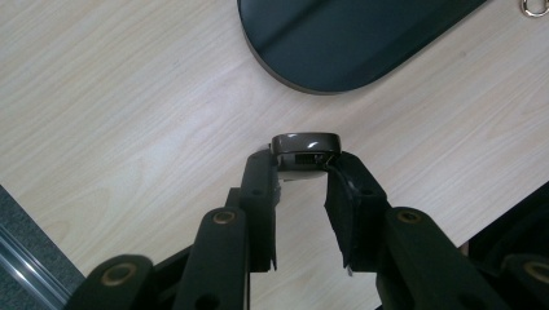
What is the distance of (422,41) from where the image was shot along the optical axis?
0.247 meters

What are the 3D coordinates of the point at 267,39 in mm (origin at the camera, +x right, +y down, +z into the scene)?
(-6, -102, 245)

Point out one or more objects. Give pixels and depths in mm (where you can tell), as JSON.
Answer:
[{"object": "black oval tray", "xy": [363, 71], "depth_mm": 253}, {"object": "fob", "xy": [304, 151]}]

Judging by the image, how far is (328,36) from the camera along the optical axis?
248 millimetres

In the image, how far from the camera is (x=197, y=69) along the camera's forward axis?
0.246m

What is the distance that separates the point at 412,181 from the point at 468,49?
13.1 centimetres

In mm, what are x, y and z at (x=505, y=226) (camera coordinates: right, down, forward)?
(260, 81, 314)

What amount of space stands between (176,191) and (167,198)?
0.034ft

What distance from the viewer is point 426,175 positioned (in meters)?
0.265

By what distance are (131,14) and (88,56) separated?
52mm

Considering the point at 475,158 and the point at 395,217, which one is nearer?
the point at 395,217

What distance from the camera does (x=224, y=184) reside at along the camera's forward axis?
0.257 meters

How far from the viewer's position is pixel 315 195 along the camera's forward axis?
10.31 inches

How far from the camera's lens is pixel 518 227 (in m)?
0.316

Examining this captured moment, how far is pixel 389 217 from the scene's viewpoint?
71 mm

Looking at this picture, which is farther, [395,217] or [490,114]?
[490,114]

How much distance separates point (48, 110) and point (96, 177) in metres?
0.071

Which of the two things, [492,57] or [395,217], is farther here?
[492,57]
